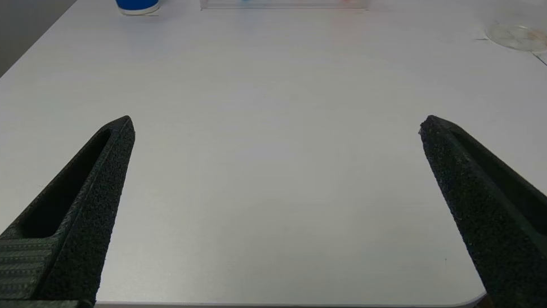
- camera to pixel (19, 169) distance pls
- 0.280 m
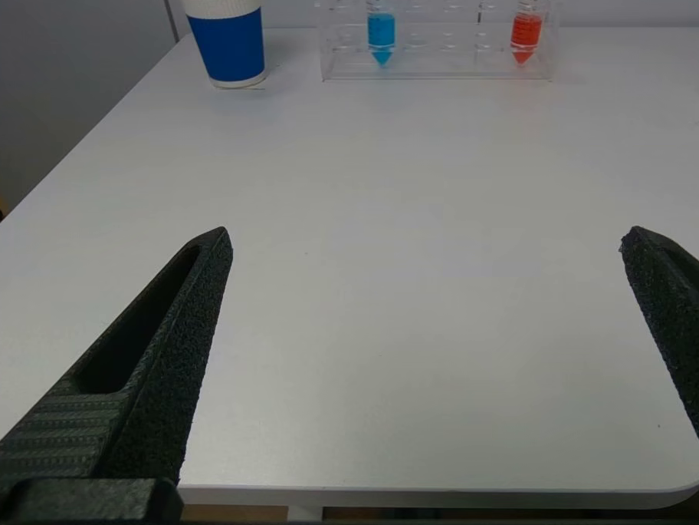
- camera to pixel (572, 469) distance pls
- 0.206 m
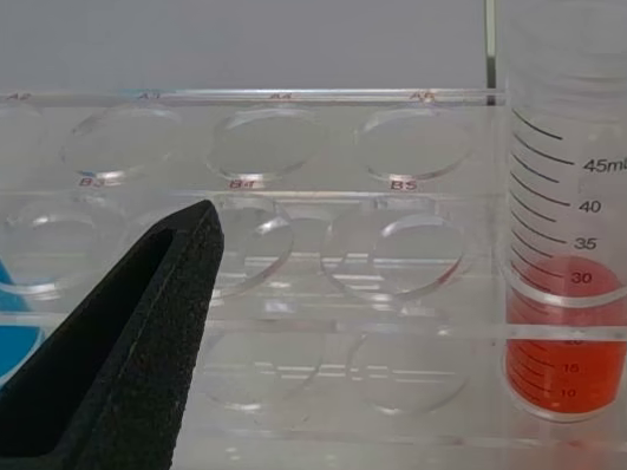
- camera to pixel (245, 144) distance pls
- 0.325 m
